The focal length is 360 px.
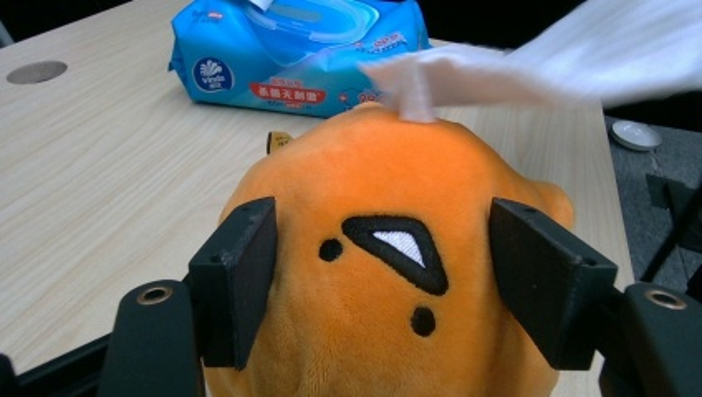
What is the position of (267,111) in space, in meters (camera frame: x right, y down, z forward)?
(-0.070, -0.073, 0.304)

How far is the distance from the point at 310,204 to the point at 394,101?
0.04m

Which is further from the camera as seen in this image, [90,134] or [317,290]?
[90,134]

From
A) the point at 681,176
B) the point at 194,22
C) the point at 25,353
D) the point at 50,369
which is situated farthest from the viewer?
the point at 681,176

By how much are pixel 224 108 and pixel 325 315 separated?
0.27m

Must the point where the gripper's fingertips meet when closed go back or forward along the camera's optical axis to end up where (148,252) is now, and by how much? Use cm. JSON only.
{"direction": "forward", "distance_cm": 8.9}

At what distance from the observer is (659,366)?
49mm

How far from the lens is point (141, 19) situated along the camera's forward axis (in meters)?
0.45

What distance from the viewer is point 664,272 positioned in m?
0.94

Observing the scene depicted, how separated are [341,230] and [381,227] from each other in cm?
1.0

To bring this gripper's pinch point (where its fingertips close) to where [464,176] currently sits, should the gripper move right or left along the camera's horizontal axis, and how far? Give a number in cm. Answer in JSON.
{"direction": "right", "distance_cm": 2.1}

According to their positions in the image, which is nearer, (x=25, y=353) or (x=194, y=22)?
(x=25, y=353)

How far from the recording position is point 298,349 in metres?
0.08

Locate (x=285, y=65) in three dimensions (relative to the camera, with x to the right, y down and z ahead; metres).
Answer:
(-0.047, -0.098, 0.264)

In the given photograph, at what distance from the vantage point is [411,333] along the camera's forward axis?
0.277ft

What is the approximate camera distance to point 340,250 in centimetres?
9.2

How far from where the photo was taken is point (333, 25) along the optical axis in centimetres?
28.6

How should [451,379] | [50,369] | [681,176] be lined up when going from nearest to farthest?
[50,369] < [451,379] < [681,176]

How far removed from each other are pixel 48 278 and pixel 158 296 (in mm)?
178

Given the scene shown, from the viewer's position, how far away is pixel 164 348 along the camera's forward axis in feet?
0.17

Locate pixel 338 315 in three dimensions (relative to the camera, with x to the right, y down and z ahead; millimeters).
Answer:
(-3, 28, 85)

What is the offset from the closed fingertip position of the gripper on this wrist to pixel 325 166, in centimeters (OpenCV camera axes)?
(-1.7, -1.5, -1.3)

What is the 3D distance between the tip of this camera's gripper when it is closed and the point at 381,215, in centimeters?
2.0

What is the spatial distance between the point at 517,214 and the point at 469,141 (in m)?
0.03

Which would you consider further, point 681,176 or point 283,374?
point 681,176

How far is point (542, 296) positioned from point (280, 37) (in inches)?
10.05

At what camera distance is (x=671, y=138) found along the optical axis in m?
1.35
